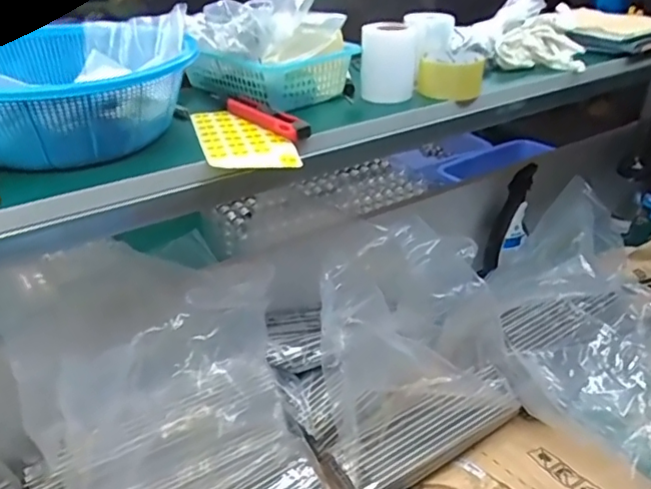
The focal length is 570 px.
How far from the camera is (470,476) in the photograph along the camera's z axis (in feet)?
2.459

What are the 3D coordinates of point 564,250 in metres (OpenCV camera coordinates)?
(0.379, 0.009, 0.901)

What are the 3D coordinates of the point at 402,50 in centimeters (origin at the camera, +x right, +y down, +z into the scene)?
(9.9, -25.0, 73.3)

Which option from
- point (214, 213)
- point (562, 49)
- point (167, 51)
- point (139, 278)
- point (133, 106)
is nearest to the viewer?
point (133, 106)

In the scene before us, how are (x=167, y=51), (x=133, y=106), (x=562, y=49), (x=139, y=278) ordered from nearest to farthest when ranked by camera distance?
(x=133, y=106) < (x=167, y=51) < (x=139, y=278) < (x=562, y=49)

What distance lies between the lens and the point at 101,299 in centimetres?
70.5

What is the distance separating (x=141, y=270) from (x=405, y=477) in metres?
0.434

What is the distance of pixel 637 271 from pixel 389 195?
0.532 m

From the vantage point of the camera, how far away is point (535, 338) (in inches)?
33.08

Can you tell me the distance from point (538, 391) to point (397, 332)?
240 mm

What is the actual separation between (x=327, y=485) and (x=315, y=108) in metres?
0.480

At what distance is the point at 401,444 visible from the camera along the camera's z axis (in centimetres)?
72.5

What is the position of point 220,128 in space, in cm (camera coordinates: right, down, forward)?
(-11.8, -13.1, 64.0)

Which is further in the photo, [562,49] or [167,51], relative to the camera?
[562,49]

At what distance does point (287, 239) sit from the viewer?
827mm

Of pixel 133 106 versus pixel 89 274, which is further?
pixel 89 274

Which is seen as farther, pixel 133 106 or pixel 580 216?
pixel 580 216

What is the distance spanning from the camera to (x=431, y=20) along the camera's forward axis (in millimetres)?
776

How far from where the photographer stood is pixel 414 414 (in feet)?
2.396

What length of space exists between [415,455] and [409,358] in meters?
0.138

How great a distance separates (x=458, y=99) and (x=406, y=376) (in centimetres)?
36.5

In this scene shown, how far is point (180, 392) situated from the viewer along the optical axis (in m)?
0.705

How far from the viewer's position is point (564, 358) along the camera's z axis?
81.8 centimetres
